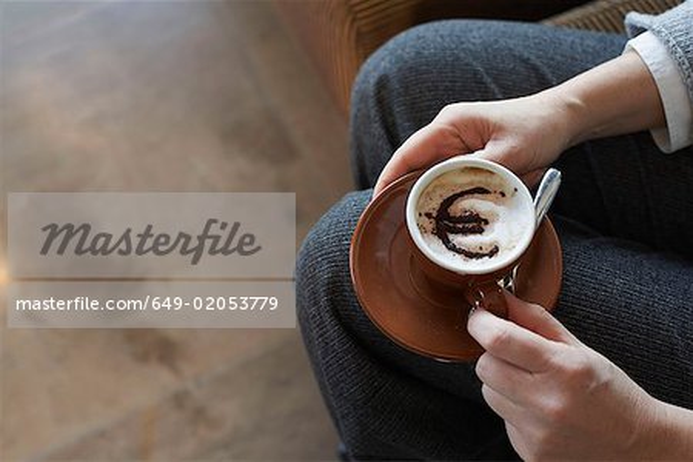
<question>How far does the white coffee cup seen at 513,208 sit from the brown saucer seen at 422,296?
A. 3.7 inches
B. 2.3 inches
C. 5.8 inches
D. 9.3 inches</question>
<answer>A</answer>
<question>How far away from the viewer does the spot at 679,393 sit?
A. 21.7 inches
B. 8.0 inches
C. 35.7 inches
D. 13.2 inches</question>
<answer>C</answer>
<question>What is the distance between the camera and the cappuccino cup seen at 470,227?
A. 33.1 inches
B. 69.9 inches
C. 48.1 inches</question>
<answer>A</answer>
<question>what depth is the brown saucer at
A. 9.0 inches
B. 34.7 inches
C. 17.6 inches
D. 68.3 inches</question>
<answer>B</answer>
